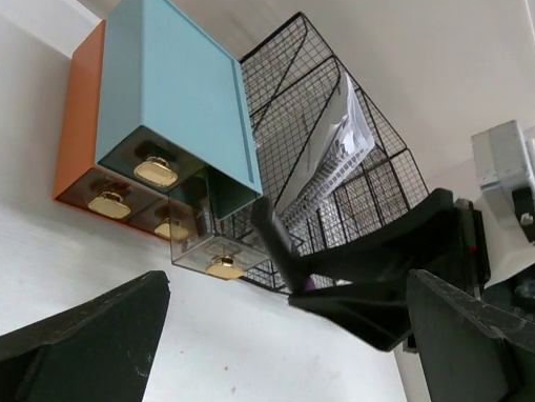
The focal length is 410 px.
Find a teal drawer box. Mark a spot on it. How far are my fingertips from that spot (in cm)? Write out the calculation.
Where the fingertips would meet: pixel (284, 279), depth ≈ 14.9 cm
Teal drawer box: pixel (175, 118), depth ≈ 39.2 cm
Ahead = object depth - fingertip depth = 39.2 - 14.9 = 24.3 cm
Right of the fingertips ≈ -11.4 cm
Down from the fingertips ≈ -12.7 cm
Straight-line distance = √(ahead² + right² + down²) = √(24.3² + (-11.4)² + (-12.7)²) = 29.7 cm
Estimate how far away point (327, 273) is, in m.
0.302
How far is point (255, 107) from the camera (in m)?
0.729
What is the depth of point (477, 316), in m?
0.096
